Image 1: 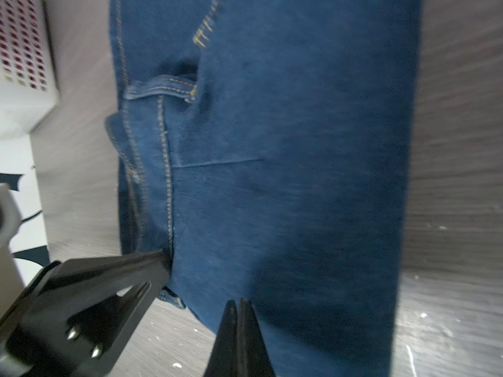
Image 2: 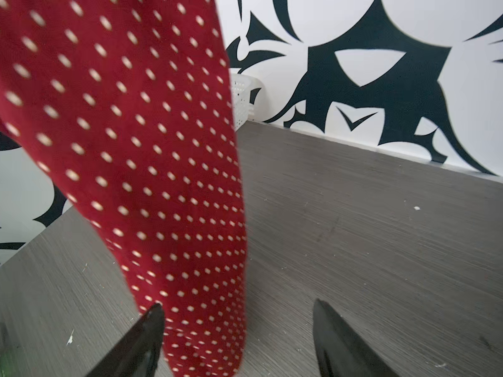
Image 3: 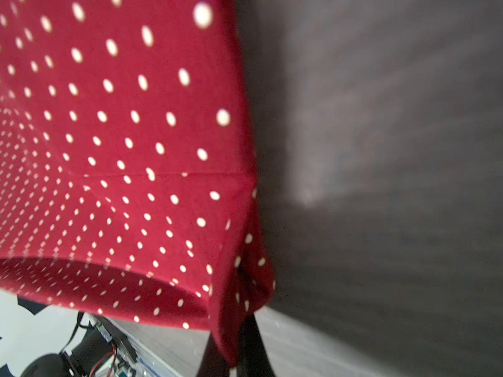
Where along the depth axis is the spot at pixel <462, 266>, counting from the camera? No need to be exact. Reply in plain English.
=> Depth: 5 centimetres.
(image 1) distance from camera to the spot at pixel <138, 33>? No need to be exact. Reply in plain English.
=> Roughly 16 centimetres from the viewpoint.
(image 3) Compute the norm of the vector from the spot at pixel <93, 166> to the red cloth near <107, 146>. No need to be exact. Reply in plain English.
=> It's about 2 centimetres.
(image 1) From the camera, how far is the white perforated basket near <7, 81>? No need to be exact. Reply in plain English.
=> I'd estimate 28 centimetres.
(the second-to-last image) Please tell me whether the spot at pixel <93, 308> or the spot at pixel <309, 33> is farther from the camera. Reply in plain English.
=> It's the spot at pixel <309, 33>.
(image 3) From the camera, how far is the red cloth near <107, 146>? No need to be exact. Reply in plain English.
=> Looks like 8 centimetres.
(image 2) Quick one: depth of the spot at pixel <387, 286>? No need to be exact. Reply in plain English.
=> It's 31 centimetres away.
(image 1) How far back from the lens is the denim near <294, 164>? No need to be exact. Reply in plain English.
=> About 10 centimetres from the camera.
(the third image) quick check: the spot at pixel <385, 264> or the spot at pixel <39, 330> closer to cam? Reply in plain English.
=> The spot at pixel <385, 264>, by the look of it.
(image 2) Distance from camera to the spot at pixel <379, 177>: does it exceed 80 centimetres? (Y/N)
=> N
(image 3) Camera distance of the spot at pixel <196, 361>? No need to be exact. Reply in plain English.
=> Looks like 19 centimetres.
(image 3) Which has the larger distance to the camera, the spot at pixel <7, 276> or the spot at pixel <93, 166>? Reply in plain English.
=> The spot at pixel <7, 276>, I'd say.
